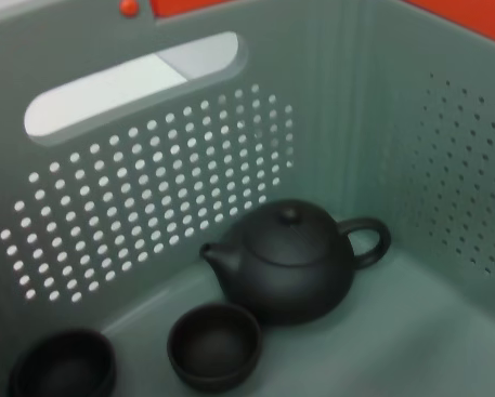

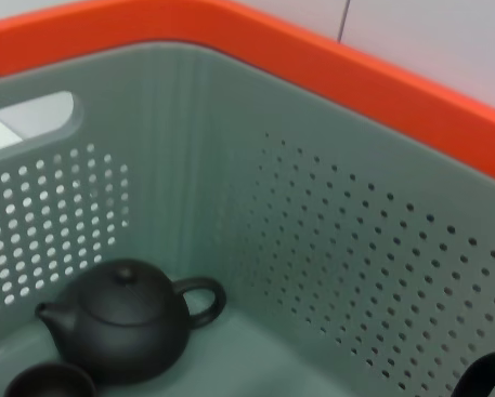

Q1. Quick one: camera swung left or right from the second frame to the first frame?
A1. left

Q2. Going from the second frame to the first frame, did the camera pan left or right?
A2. left

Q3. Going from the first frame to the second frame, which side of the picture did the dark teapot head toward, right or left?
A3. left

